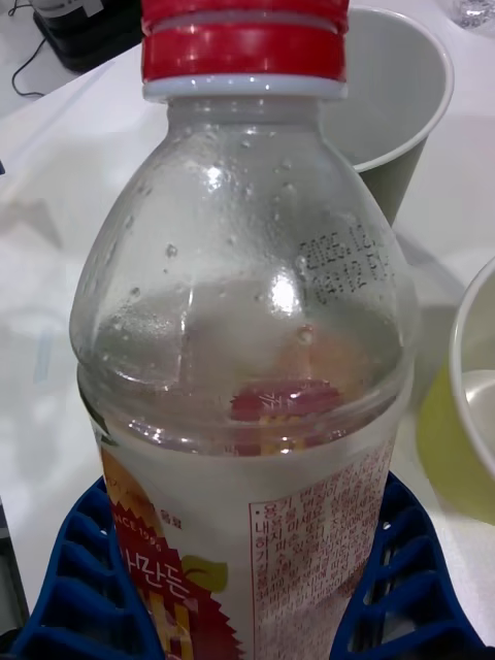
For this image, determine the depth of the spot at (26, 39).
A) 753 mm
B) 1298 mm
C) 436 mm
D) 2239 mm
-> D
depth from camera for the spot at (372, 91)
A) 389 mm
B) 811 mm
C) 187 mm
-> A
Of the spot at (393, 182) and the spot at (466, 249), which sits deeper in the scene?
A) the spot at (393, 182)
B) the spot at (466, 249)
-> B
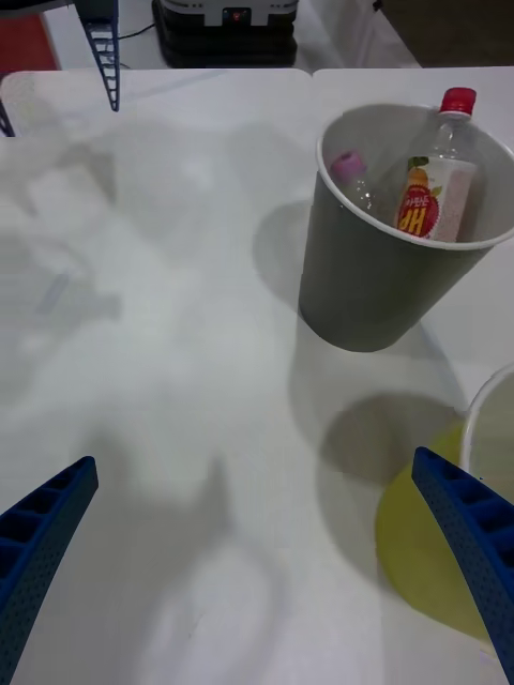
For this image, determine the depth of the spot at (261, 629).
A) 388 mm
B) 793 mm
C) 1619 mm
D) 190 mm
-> A
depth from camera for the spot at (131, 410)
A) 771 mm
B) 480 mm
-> B
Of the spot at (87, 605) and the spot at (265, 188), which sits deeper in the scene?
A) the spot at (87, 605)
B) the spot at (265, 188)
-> B
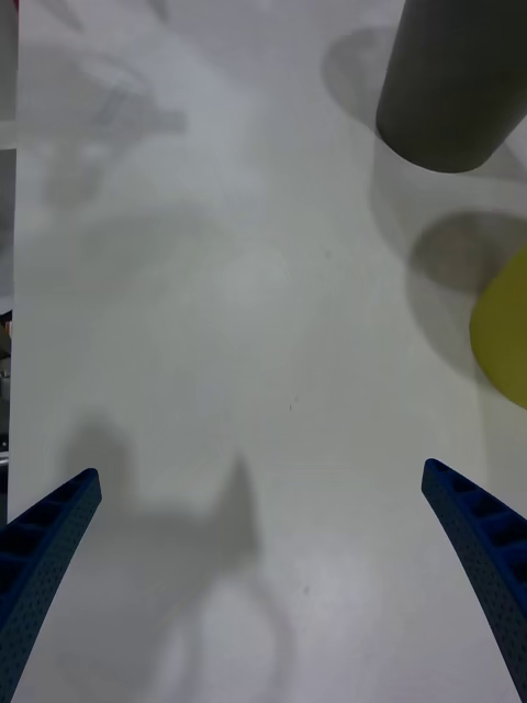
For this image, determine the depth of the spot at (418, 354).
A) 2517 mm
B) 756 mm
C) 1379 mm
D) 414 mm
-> D
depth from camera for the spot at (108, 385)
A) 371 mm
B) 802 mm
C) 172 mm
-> A
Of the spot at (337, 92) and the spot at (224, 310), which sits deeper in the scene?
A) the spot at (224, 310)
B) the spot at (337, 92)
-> B
